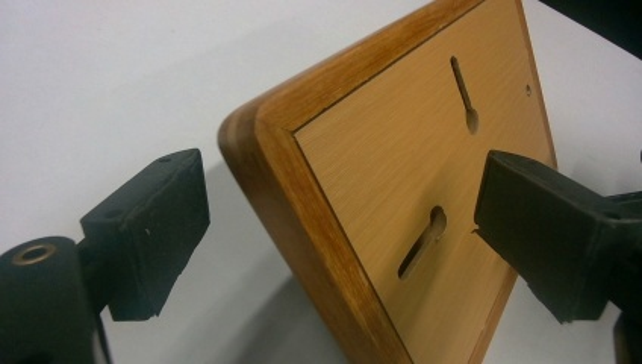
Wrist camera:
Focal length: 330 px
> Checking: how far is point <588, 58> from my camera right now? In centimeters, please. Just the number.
34.7
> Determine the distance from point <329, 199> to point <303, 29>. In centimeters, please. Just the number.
20.0
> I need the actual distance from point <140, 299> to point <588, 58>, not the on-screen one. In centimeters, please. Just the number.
45.4
